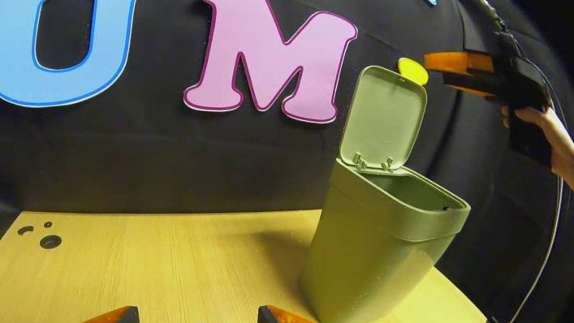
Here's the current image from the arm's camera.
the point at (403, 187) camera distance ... 49.1 centimetres
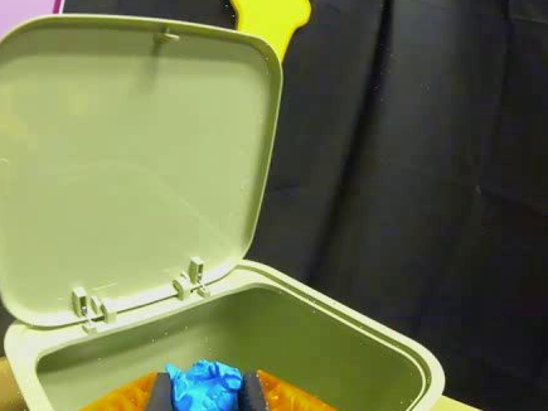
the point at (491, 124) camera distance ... 67.4 centimetres
